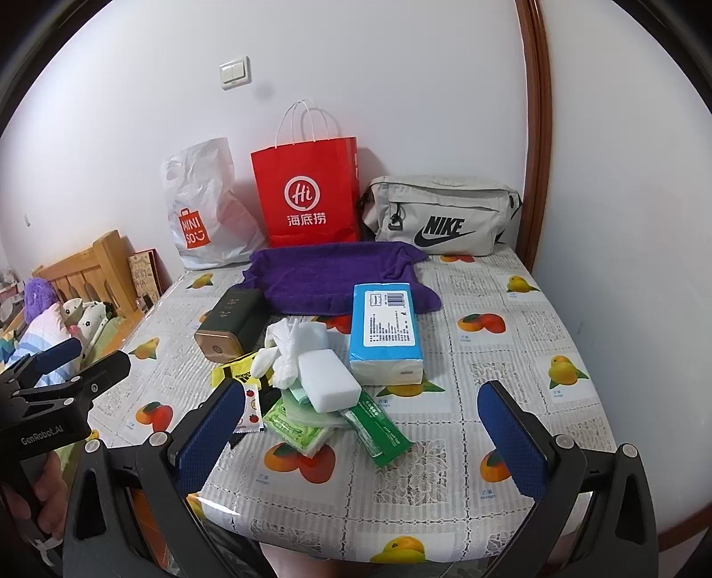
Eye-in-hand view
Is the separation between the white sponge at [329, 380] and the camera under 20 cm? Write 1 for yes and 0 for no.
0

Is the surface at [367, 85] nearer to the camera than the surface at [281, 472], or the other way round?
The surface at [281, 472]

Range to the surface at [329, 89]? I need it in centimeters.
53.3 cm

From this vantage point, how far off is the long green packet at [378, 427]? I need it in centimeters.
28.1 cm

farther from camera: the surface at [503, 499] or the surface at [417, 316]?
The surface at [417, 316]

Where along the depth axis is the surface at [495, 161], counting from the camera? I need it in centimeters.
61.4 cm

